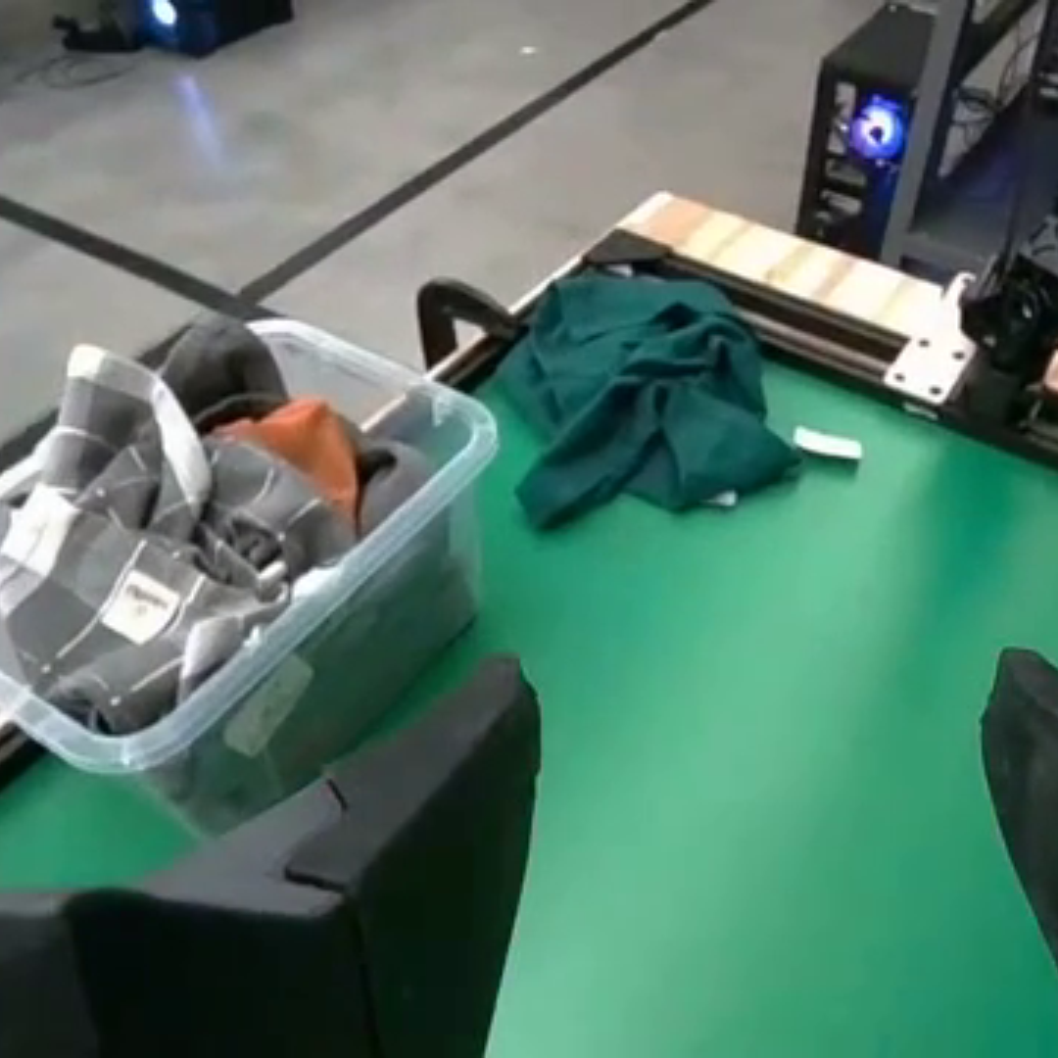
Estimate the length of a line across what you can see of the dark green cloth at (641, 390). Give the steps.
True size ≈ 18.5 cm
Edges: (521, 412), (758, 370)
Apparent size = √((758 - 521)² + (412 - 370)²) = 241 px
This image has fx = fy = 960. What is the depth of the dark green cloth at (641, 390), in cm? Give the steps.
Distance from the camera = focal length × true size / apparent size = 960 × 18.5 / 241 = 73.7 cm
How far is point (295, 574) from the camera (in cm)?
46.4
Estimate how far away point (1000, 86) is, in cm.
258.8
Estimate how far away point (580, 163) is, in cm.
276.7
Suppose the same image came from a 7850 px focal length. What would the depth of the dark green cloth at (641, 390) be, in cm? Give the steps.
Distance from the camera = focal length × true size / apparent size = 7850 × 18.5 / 241 = 602.6 cm
